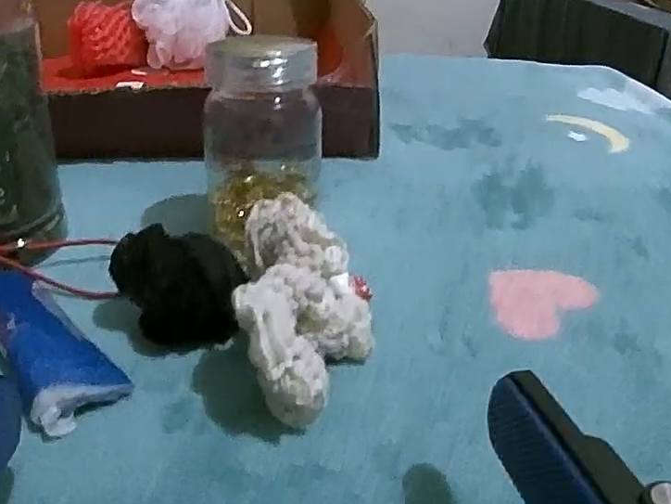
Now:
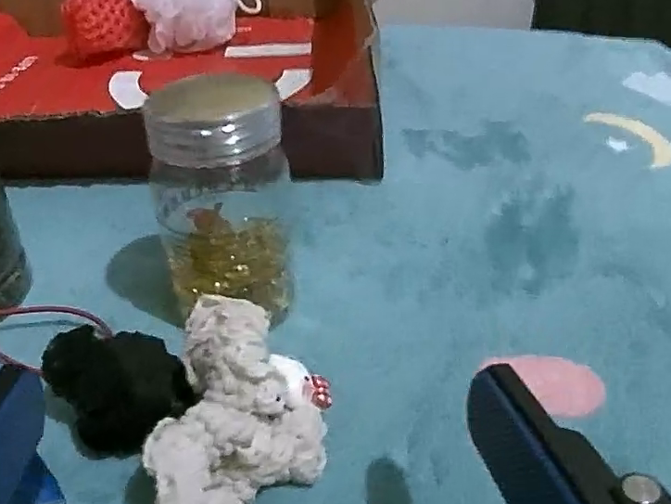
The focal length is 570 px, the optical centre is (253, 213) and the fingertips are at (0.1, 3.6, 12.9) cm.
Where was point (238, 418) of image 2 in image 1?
[311, 275]
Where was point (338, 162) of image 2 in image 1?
[341, 138]
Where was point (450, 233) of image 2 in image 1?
[443, 188]
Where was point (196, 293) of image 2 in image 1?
[238, 218]
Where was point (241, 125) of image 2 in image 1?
[285, 61]
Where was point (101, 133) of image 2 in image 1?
[130, 108]
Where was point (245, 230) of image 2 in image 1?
[276, 171]
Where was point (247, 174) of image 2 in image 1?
[287, 105]
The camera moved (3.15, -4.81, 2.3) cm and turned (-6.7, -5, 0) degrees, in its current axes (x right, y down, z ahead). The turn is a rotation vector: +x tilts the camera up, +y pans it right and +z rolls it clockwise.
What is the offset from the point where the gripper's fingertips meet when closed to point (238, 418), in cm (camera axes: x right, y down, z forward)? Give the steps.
Match in image 1: (311, 275)
Lens distortion: small
With the camera's turn undone = (311, 275) rotated by (6.7, 5, 0) degrees = (361, 208)
Shift in y = 208 - 418 = -210 px
Pixels from centre = 208 - 213 = -5 px
Depth = (focal length * move down - pixels from centre * move ahead) / shift = (570 * (-4.81) - (-5) * 2.3) / (-210) = (-2741.7 - (-11.5)) / (-210) = -2730.2 / (-210) = 13.0 cm
Right of the camera: about -0.4 cm
Down from the camera: about 4.9 cm
From the fingertips = (right, down, depth) - fingertips = (-0.4, 4.9, 13.0) - (0.1, 3.6, 12.9) = (-0.5, 1.3, 0.1) cm
Between the fingers? maybe
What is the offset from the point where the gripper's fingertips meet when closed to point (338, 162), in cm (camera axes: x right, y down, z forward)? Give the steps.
Match in image 1: (341, 138)
Lens distortion: small
With the camera's turn undone = (341, 138) rotated by (6.7, 5, 0) degrees = (395, 67)
Shift in y = 67 - 162 = -95 px
Pixels from centre = 67 - 213 = -146 px
Depth = (focal length * move down - pixels from centre * move ahead) / shift = (570 * (-4.81) - (-146) * 2.3) / (-95) = (-2741.7 - (-335.8)) / (-95) = -2405.9 / (-95) = 25.3 cm
Right of the camera = (x - centre x) * depth / focal length = (338 - 253) * 25.3 / 570 = 3.8 cm
Down from the camera = (y - centre y) * depth / focal length = (162 - 213) * 25.3 / 570 = -2.3 cm
From the fingertips = (right, down, depth) - fingertips = (3.8, -2.3, 25.3) - (0.1, 3.6, 12.9) = (3.7, -5.9, 12.4) cm
Between the fingers? no
